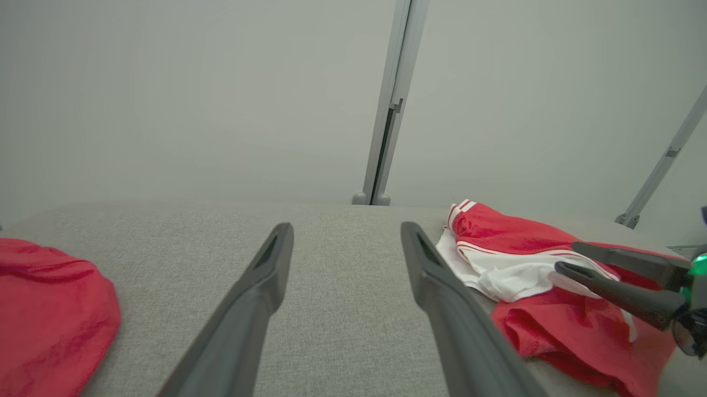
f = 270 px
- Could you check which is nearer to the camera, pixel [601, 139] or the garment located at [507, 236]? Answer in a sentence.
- The nearer one is the garment located at [507, 236].
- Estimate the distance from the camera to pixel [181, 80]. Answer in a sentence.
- Pixel [181, 80] sits about 0.558m away.
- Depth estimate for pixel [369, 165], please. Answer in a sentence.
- I'd say 0.740m.
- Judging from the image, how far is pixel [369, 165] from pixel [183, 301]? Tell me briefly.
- About 0.584m.
